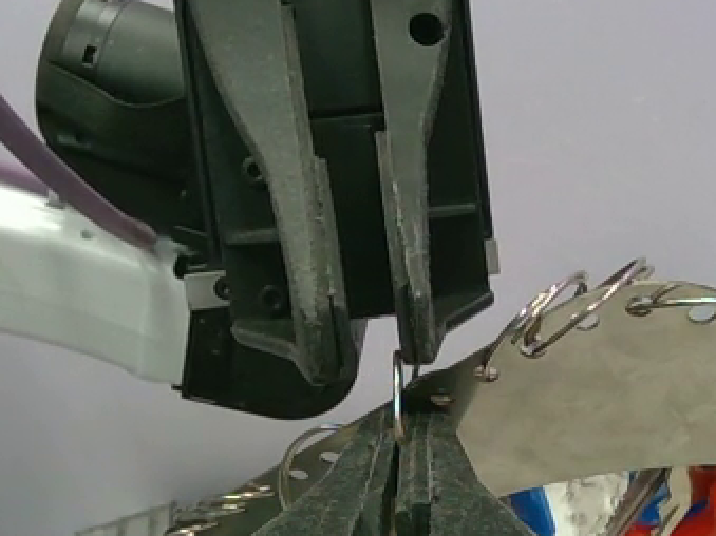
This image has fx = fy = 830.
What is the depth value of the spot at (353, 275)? 0.21 metres
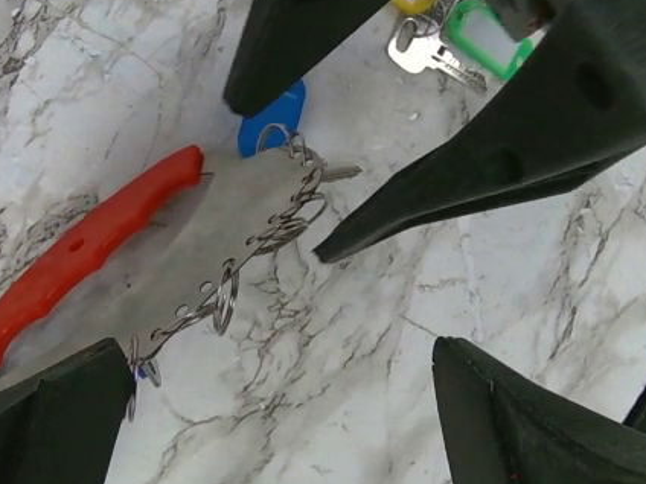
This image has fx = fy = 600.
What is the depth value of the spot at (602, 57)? 0.08 metres
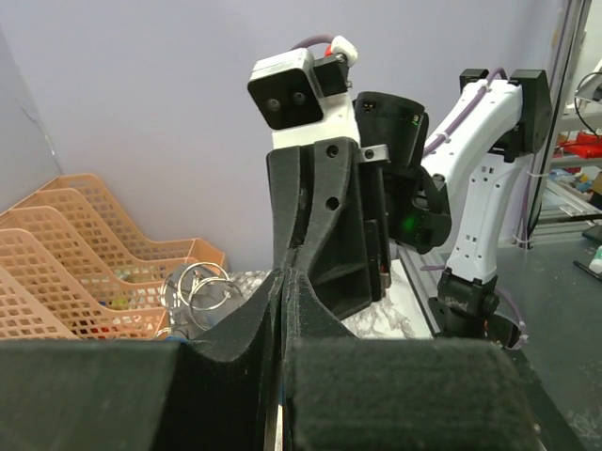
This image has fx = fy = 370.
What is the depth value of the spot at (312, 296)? 0.11 metres
